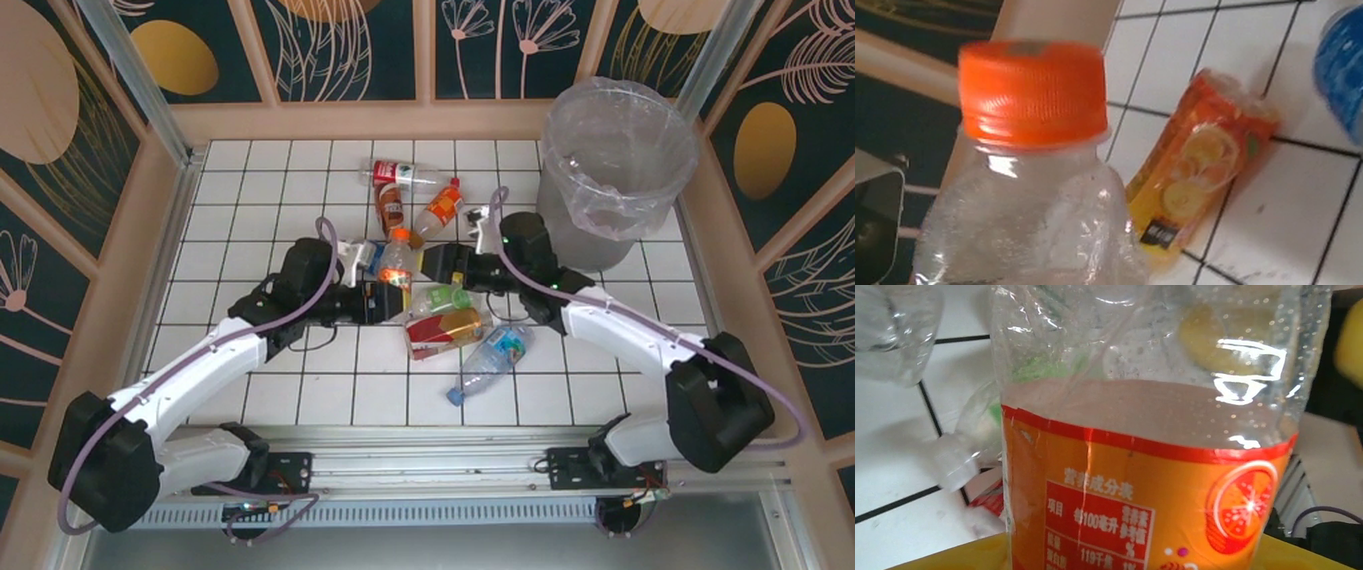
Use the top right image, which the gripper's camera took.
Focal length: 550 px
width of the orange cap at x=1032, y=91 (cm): 3.1
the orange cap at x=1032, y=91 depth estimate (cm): 11.1
